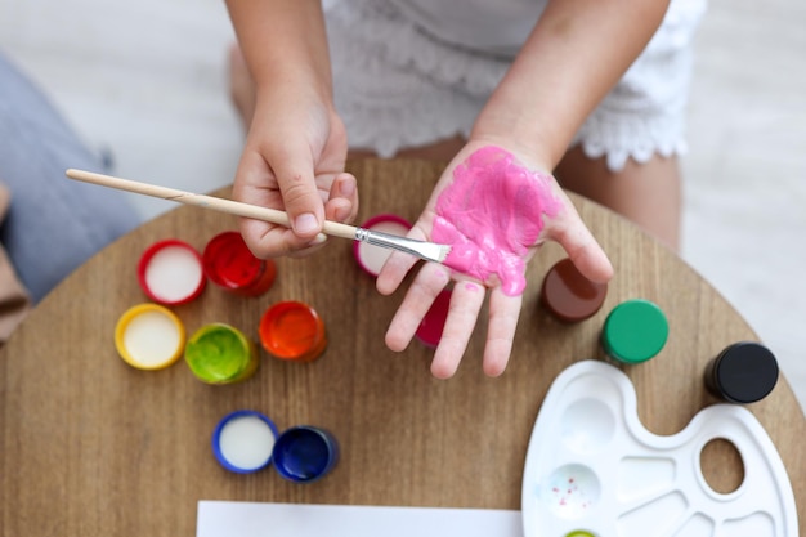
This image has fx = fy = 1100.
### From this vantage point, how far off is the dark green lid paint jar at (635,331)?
59.9 cm

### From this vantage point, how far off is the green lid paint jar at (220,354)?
61.7 cm

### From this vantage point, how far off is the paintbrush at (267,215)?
57.7 cm

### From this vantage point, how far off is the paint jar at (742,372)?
59.2 cm

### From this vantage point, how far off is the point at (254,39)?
63.8 cm

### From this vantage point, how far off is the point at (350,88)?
74.2 cm

